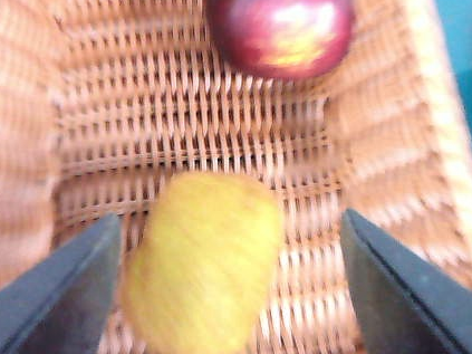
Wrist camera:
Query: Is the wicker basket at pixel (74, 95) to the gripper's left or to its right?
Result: Left.
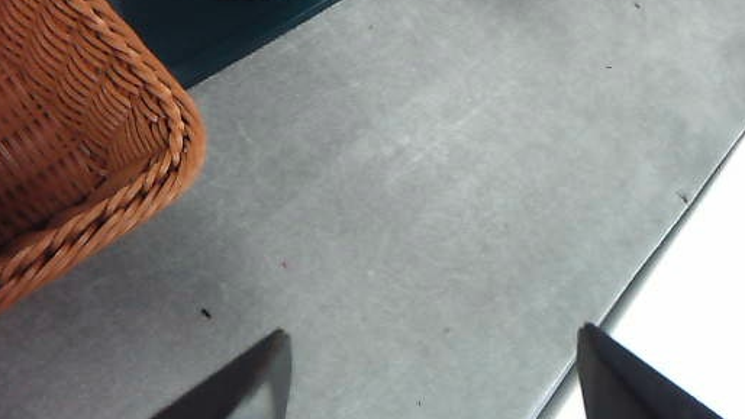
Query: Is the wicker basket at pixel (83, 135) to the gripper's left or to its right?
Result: Left.
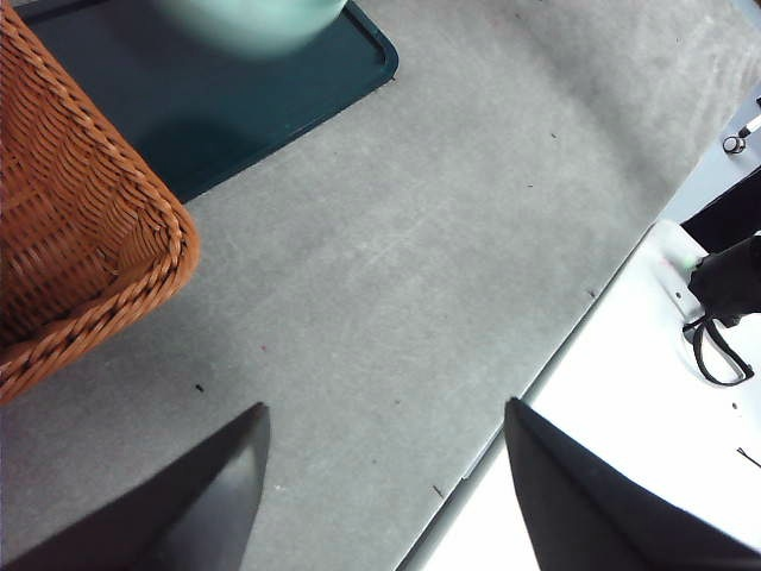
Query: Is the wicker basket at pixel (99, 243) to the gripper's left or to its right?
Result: Left.
